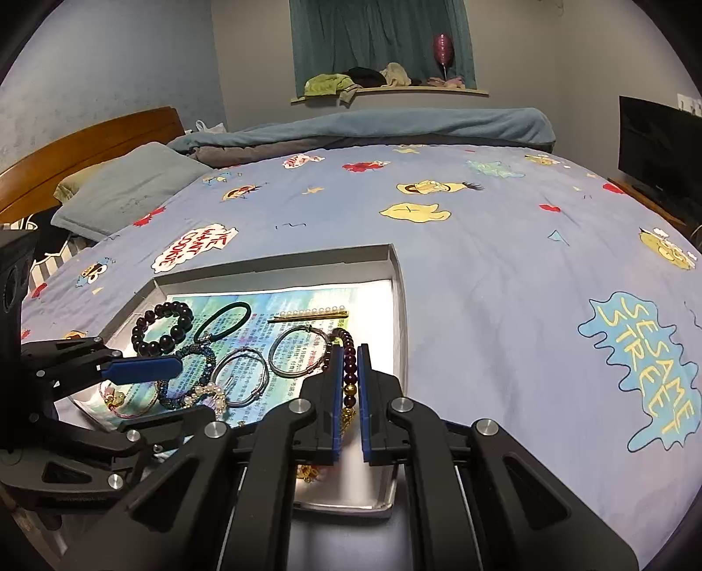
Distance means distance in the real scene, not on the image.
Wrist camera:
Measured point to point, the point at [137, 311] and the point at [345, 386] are 11.2 inches apart.
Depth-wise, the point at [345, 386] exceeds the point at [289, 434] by 1.7 inches.
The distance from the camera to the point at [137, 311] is 9.8 inches.
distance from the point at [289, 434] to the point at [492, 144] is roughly 45.3 inches
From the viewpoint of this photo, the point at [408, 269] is 9.8 inches away.
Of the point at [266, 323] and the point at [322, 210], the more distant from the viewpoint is the point at [322, 210].
